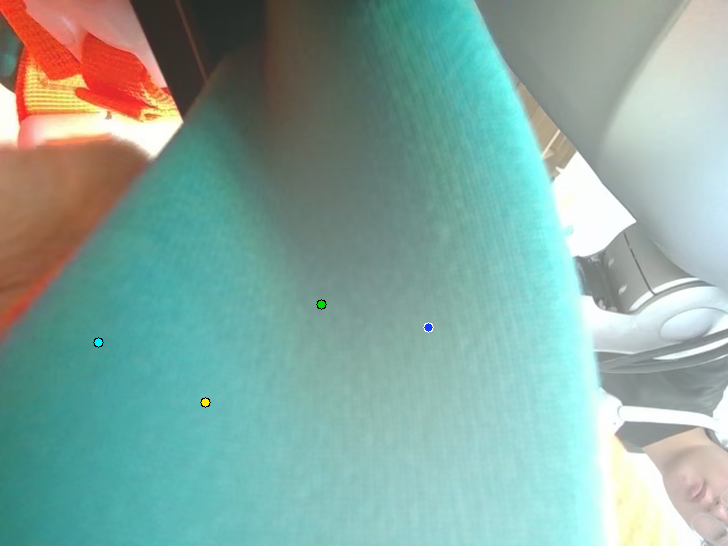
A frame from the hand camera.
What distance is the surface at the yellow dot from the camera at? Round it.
Approx. 4 cm.
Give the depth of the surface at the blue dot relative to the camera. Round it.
Approx. 4 cm.
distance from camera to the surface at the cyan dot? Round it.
Approx. 5 cm.
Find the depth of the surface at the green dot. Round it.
Approx. 5 cm.
